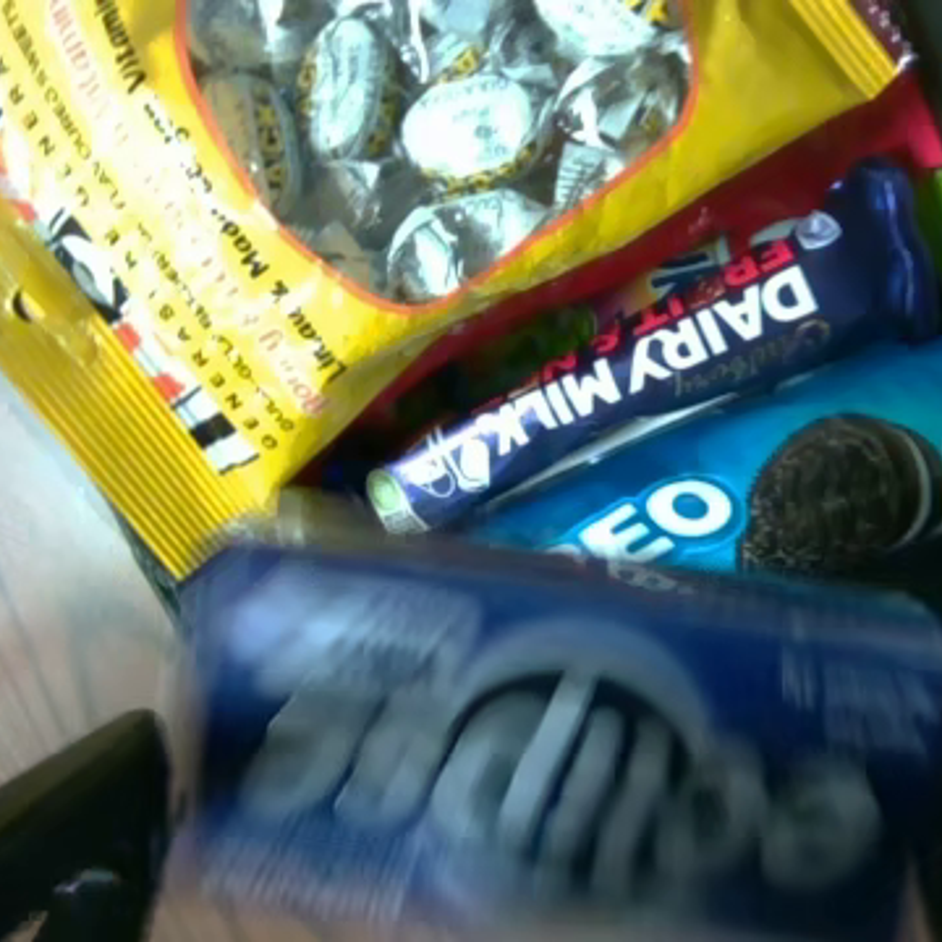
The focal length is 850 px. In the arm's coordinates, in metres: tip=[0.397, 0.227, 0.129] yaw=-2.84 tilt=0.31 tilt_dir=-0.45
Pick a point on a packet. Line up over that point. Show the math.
Packet: at (540, 747)
Where the gripper would land: (521, 779)
Error right in the picture ~ 0.005 m
Error up in the picture ~ 0.014 m
Picture right, in the arm's axes = (cos(yaw), sin(yaw)) = (cos(-2.84), sin(-2.84)) = (-0.955, -0.297)
Picture up, in the arm's axes = (-sin(yaw), cos(yaw)) = (0.297, -0.955)
Move = error right * picture right + error up * picture up = 0.005 * (-0.955, -0.297) + 0.014 * (0.297, -0.955) = (-0.001, -0.015) m
Target = tip + move = (0.397, 0.227) + (-0.001, -0.015) = (0.396, 0.212) m
Length of the move = sqrt((-0.001)**2 + (-0.015)**2) = 0.015 m
Lined up before the move (within 0.02 m)? 0.015 < 0.02, so yes
